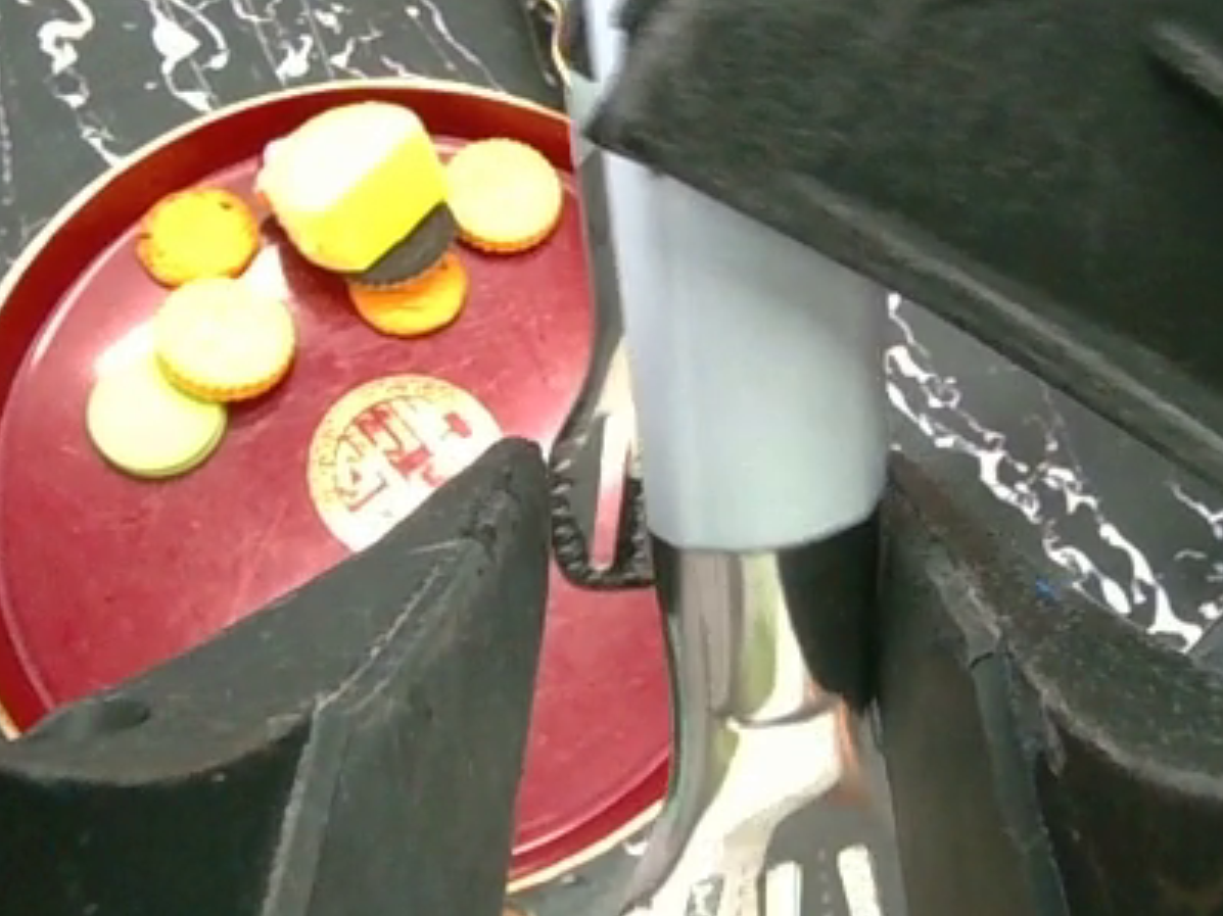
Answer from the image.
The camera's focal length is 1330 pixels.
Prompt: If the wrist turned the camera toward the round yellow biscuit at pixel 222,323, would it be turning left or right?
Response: left

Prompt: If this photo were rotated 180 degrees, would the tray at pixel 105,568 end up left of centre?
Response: no

